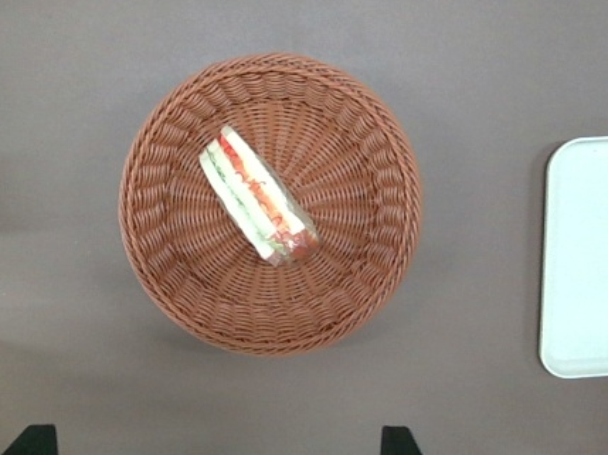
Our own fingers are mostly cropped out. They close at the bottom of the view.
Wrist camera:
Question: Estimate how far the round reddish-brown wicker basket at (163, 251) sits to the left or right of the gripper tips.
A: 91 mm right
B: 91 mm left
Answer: B

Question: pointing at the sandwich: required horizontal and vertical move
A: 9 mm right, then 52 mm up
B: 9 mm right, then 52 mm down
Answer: A

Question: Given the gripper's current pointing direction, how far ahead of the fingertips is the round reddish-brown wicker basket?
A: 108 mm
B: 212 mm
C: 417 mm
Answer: C

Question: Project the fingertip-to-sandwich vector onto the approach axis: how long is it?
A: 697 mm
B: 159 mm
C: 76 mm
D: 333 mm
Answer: D

